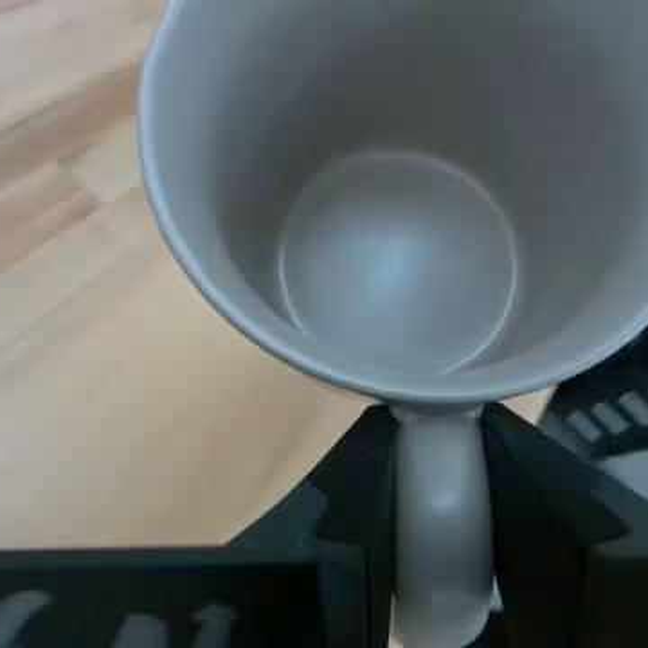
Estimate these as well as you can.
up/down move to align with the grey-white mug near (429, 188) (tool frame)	Up: 0.04 metres.
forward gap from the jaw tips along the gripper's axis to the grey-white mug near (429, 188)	0.05 metres.
